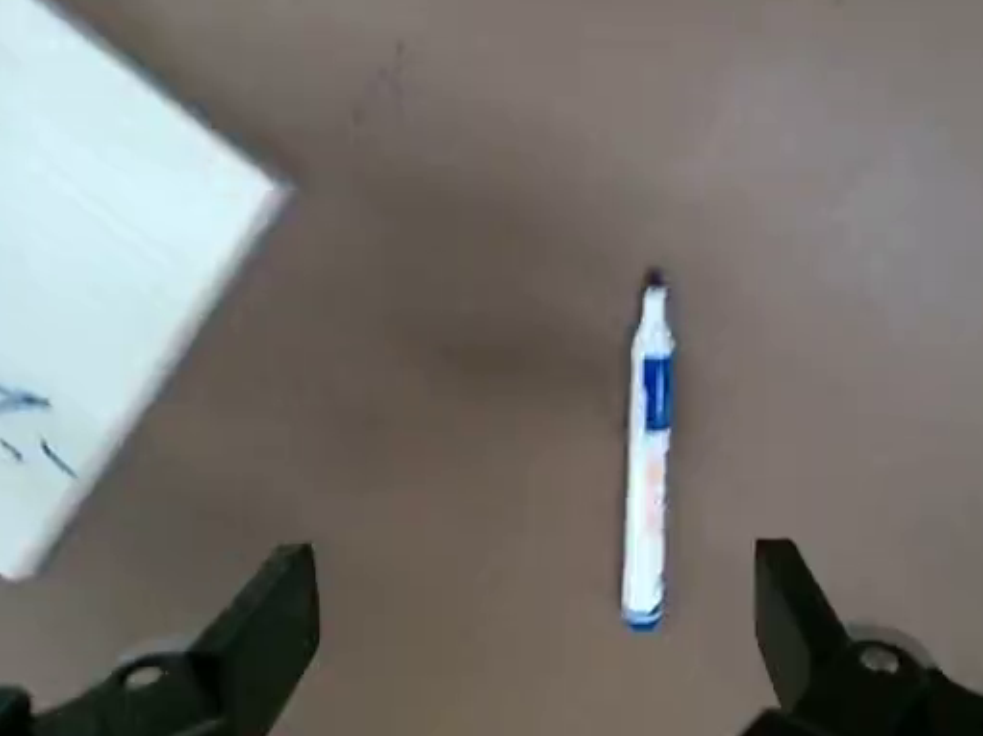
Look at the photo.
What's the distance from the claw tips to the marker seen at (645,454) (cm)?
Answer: Approximately 12 cm
